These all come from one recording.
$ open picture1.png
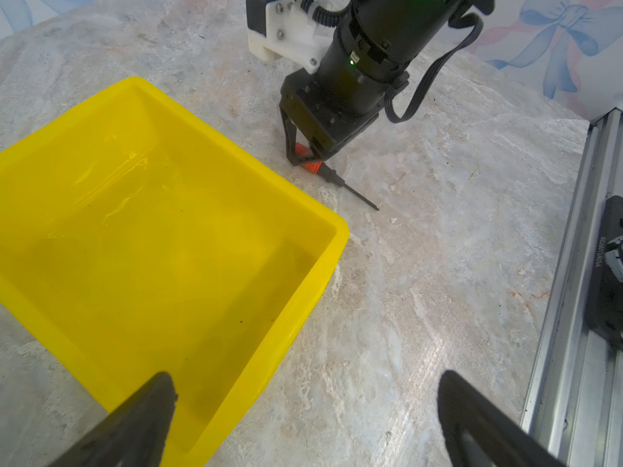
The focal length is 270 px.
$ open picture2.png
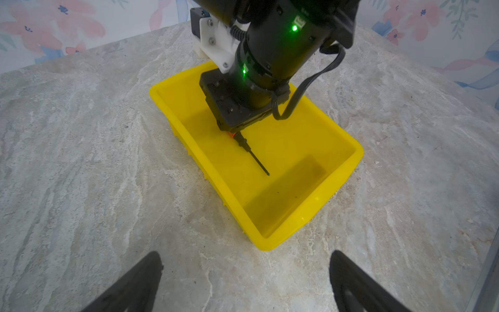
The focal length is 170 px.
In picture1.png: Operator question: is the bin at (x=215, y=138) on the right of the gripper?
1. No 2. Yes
1. No
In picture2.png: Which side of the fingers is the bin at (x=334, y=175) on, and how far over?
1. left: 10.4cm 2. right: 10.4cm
2. right: 10.4cm
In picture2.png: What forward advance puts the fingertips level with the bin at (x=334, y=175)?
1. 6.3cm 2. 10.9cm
2. 10.9cm
